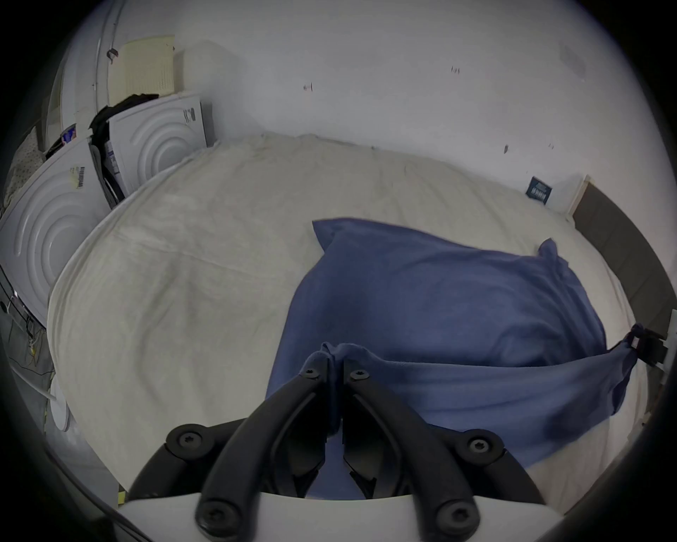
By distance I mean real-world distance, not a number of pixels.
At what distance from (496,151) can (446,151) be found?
26.9cm

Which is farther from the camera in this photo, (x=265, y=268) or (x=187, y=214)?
(x=187, y=214)

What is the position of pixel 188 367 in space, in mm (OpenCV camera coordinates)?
(-143, 91, 142)

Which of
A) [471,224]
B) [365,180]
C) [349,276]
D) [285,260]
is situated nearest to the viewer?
[349,276]

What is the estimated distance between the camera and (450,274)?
23.1cm

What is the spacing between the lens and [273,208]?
318mm

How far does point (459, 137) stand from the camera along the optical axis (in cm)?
67.4

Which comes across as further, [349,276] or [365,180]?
[365,180]

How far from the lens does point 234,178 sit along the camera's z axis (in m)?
0.408

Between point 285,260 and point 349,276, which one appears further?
point 285,260

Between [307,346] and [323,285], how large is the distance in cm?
6.6

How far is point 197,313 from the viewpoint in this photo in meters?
0.180

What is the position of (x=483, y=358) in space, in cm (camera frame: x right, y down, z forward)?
(15.2, 9.1, 16.2)

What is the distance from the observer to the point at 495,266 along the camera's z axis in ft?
0.801

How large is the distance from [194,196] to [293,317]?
0.382 meters

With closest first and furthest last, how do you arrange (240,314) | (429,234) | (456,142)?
(240,314) < (429,234) < (456,142)

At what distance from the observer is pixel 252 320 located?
7.25 inches

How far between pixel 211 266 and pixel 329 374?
8.55 inches

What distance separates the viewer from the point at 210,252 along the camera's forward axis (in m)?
0.242

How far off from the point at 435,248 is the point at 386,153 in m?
0.589

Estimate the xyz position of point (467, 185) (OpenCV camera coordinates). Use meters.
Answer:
(0.416, -0.280, 0.526)

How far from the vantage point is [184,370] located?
0.138 m

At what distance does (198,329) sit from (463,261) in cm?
33.6
